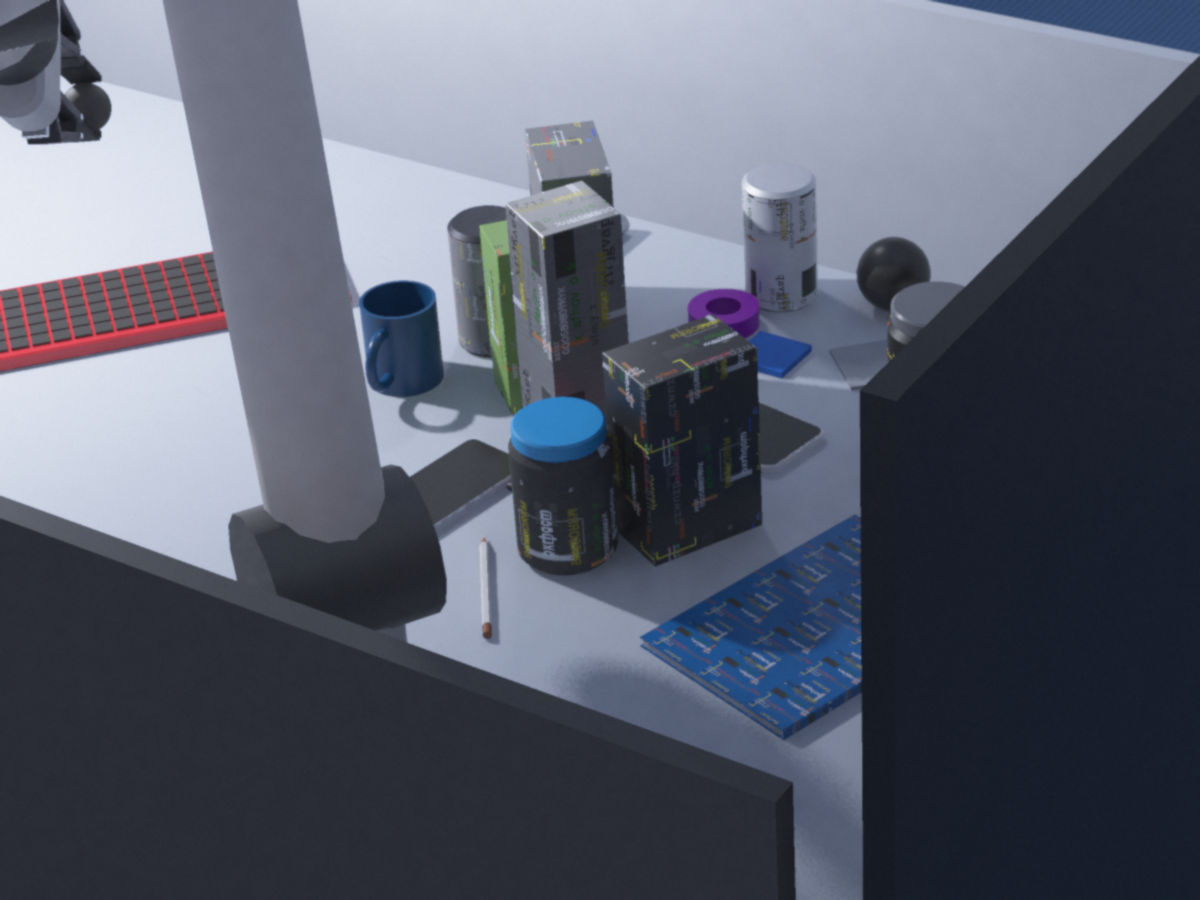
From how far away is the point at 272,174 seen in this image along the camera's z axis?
65.99 inches

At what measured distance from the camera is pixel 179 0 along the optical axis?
163.6cm

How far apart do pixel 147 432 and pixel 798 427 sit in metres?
0.561

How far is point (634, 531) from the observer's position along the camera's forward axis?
2.143 meters

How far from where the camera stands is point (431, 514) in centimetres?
219.6

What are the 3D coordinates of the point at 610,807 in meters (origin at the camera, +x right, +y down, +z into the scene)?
(0.006, 0.208, 1.581)

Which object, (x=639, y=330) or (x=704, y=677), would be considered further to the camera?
(x=639, y=330)

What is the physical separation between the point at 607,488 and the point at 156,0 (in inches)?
51.45

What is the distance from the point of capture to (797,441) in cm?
225.5

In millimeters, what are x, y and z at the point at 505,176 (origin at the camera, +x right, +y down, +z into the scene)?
(-104, -302, 2995)

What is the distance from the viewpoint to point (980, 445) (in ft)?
4.648

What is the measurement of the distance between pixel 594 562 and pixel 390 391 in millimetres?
331

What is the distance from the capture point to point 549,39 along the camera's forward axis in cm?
286.2

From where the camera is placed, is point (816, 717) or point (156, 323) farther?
point (156, 323)

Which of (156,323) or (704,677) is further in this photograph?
(156,323)

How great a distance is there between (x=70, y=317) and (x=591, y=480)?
64.1 centimetres

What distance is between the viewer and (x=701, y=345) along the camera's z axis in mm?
2087
